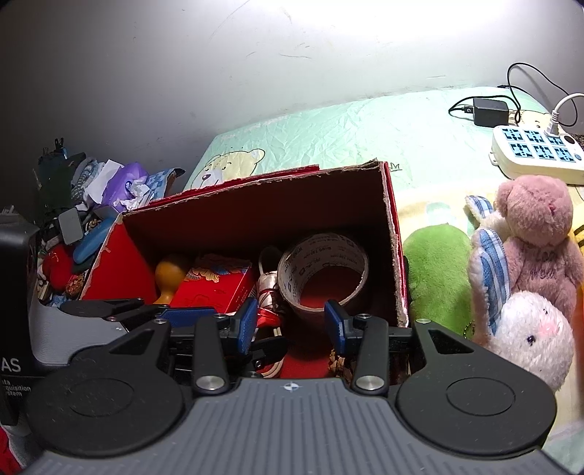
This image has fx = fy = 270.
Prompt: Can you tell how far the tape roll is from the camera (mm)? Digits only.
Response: 293

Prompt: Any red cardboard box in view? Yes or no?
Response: Yes

